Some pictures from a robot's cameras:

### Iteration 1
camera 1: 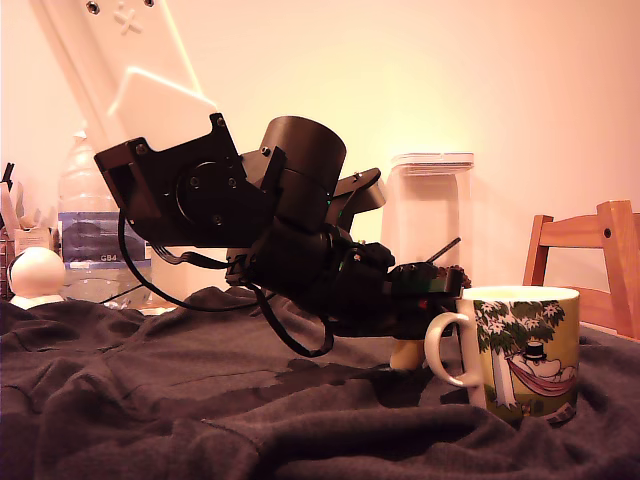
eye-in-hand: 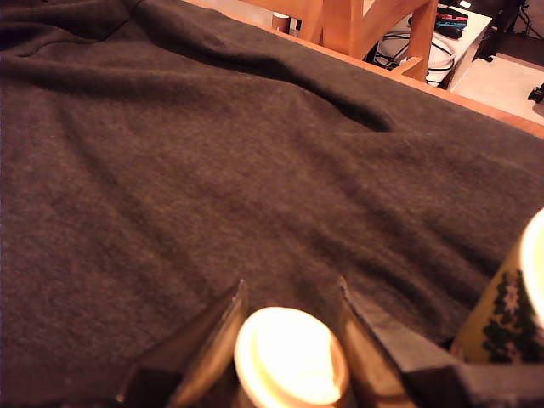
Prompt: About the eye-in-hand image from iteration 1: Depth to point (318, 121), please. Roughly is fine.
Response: That's 25 centimetres.


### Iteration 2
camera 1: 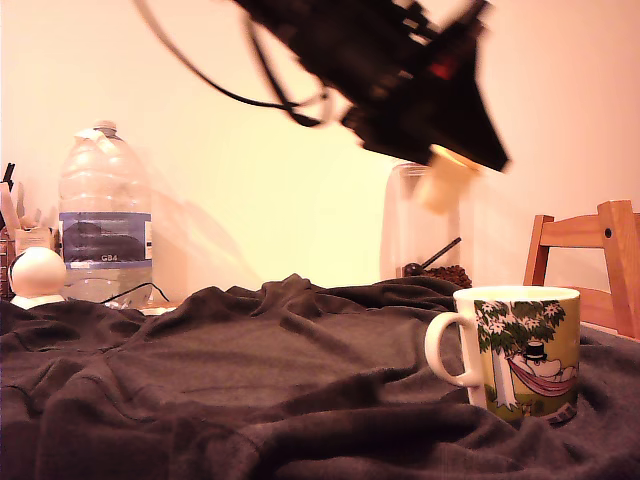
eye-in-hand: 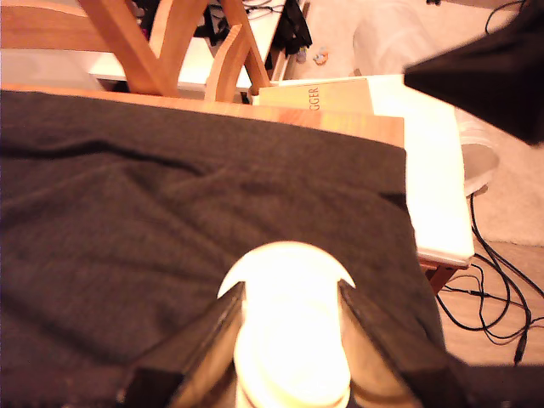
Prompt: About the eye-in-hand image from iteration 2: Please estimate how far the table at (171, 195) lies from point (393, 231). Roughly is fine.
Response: 19 centimetres or so.

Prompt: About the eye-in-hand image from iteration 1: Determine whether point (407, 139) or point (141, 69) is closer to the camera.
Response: point (407, 139)

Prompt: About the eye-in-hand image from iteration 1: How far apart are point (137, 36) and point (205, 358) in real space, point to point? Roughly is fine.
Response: That's roughly 31 centimetres.

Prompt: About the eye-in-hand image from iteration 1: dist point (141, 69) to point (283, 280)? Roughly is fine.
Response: About 21 centimetres, straight-line.

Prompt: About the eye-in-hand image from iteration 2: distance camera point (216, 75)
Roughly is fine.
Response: It's roughly 53 centimetres from the lens.

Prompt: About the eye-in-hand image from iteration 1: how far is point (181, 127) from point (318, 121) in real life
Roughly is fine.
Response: Roughly 9 centimetres in a straight line.

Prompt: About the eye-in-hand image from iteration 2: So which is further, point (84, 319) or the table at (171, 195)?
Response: The table at (171, 195) is further.

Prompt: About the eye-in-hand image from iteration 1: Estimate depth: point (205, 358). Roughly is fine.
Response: I'd say 9 centimetres.

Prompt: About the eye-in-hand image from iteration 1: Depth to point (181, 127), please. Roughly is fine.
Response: 24 centimetres or so.

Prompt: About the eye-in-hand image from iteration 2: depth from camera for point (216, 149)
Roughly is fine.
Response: Point (216, 149) sits about 38 centimetres away.

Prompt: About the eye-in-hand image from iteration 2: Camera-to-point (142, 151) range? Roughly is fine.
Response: It's 37 centimetres away.

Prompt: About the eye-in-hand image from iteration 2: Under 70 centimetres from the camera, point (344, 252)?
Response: yes

